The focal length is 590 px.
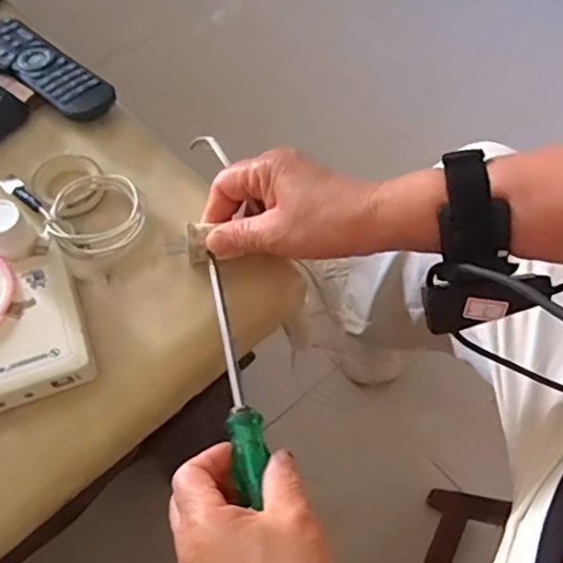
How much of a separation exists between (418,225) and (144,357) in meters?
0.193

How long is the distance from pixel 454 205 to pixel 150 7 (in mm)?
1253

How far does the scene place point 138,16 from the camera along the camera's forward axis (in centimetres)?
135.1

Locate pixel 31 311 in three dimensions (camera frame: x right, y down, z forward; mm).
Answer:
(-152, 19, 361)

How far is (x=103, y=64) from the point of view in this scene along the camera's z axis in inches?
52.31

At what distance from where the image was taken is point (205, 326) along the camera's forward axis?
40.1cm

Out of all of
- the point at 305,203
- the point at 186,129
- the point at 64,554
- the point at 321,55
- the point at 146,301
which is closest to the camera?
the point at 305,203

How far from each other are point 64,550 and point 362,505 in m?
0.396

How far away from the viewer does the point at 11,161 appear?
0.452 metres

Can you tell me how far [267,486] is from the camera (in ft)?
1.052

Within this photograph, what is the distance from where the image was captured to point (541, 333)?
1.450ft

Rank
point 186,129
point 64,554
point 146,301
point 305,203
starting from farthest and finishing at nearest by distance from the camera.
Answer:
point 186,129 → point 64,554 → point 146,301 → point 305,203

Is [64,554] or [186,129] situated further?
[186,129]

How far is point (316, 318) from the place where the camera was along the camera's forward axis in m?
0.886

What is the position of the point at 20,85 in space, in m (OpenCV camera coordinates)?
(-0.205, -0.154, 0.473)

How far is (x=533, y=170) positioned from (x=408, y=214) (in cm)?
6.6

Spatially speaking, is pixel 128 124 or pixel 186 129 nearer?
pixel 128 124

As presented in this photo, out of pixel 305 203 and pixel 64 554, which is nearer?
pixel 305 203

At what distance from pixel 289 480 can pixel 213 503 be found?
1.81 inches

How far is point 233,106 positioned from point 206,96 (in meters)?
0.069

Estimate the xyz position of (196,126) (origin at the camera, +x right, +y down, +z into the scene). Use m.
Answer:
(-0.201, -0.367, 1.424)

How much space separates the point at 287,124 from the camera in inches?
60.16

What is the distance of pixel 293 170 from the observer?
352 millimetres
